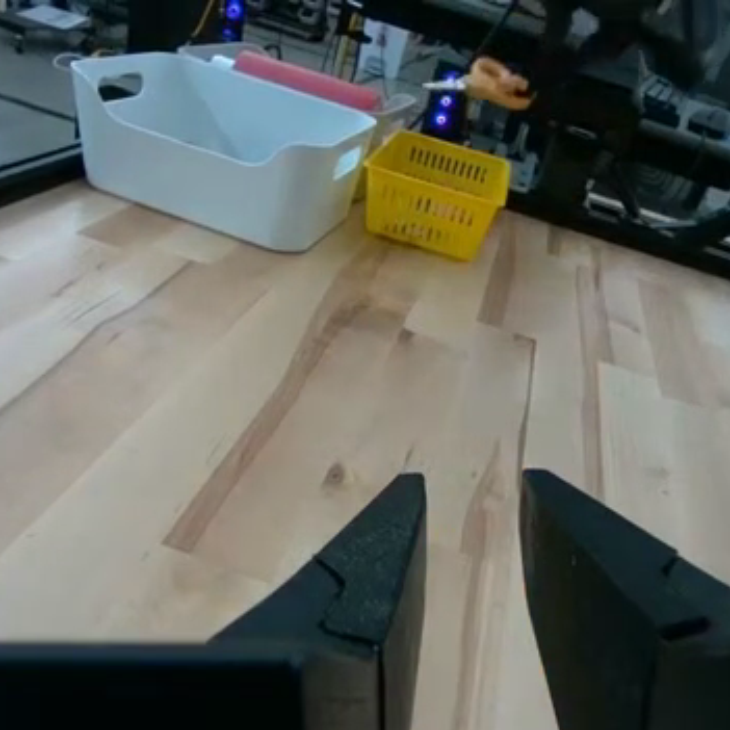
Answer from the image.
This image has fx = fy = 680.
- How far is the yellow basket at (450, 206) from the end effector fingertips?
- 17.3 in
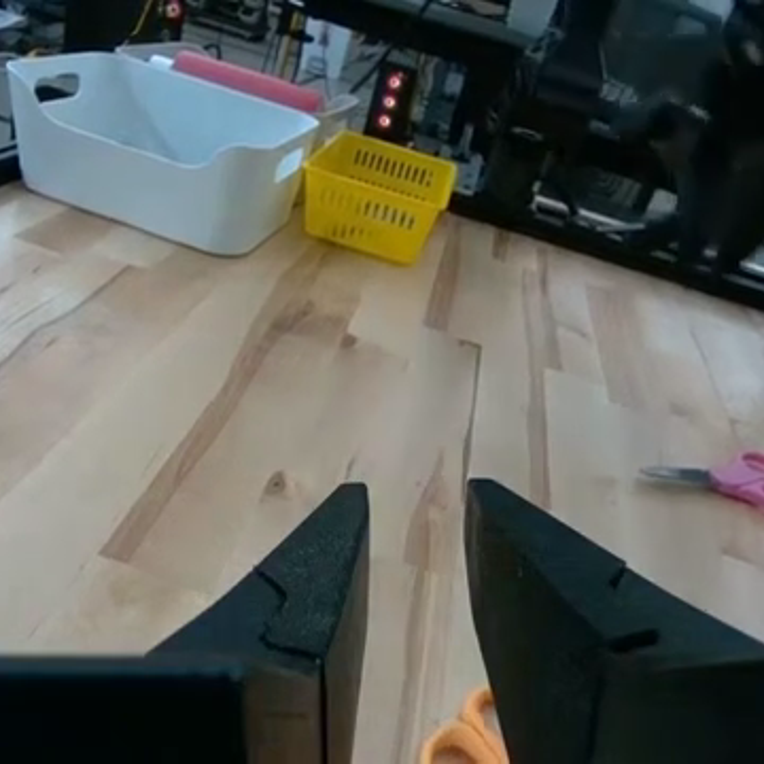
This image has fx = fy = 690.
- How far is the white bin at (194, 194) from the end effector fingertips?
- 15.5 in
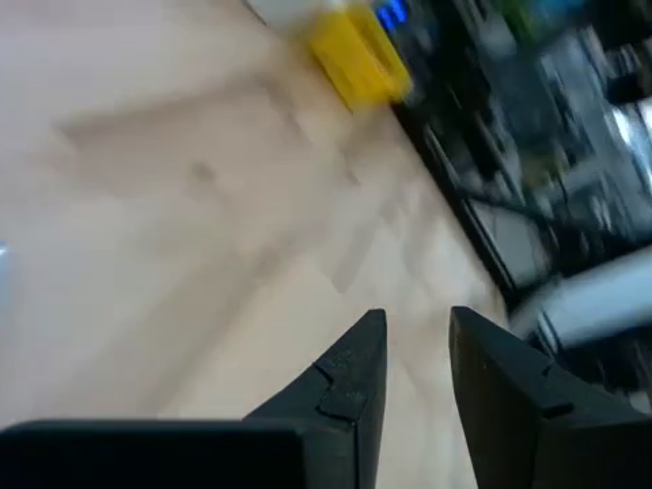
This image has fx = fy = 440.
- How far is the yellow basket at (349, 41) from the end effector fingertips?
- 17.7 in
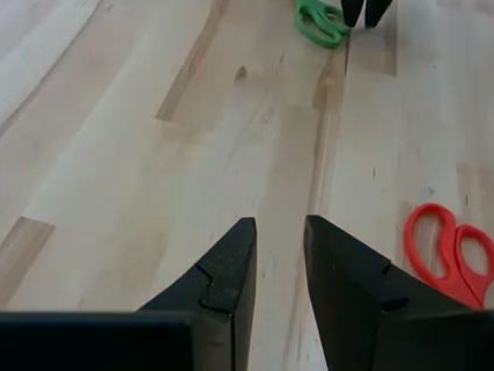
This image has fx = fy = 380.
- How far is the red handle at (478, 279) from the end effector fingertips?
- 6.8 in
